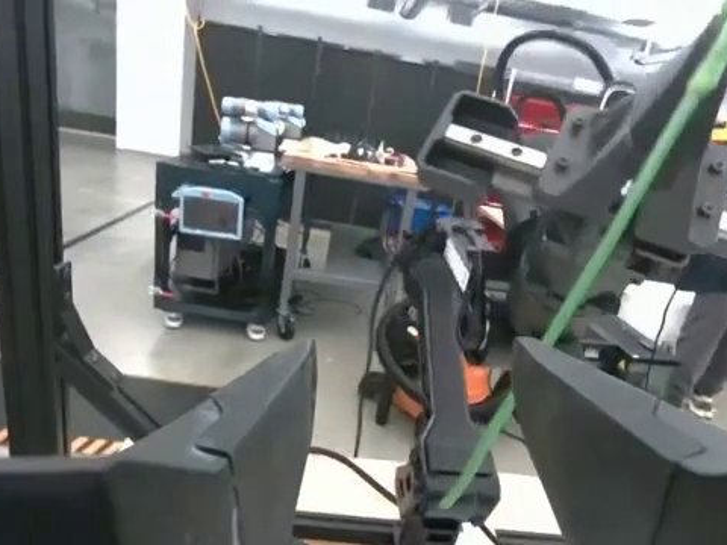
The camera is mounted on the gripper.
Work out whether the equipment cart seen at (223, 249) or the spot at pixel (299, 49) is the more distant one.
The spot at pixel (299, 49), I'd say.
